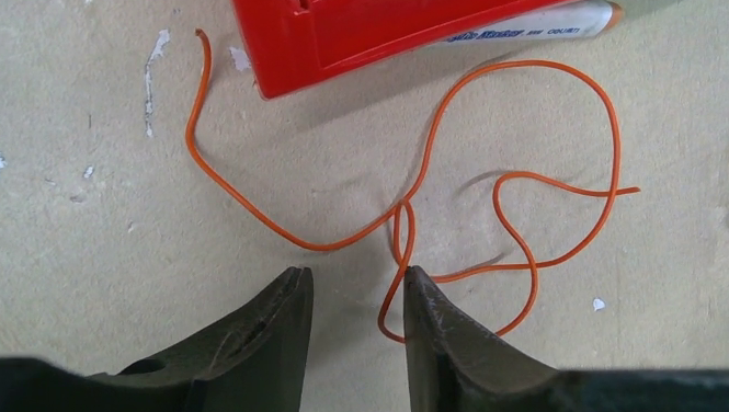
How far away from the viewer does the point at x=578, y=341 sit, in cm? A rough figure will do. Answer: Estimated at 19 cm.
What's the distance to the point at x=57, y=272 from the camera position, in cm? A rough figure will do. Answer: Its depth is about 14 cm.
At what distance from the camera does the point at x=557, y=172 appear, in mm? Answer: 175 mm.
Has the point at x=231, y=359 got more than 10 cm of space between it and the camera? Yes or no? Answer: no
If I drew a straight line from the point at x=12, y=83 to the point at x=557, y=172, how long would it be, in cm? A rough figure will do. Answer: Close to 17 cm.
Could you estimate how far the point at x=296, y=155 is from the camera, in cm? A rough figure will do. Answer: About 15 cm.
